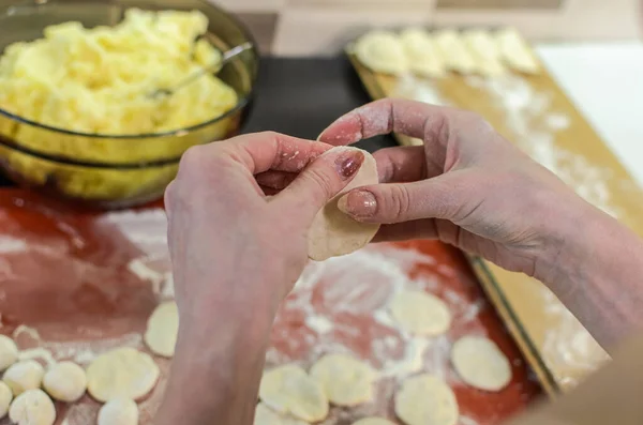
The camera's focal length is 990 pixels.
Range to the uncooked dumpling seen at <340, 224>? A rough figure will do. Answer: 54 centimetres
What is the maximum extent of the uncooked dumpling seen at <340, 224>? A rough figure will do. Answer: 6 centimetres
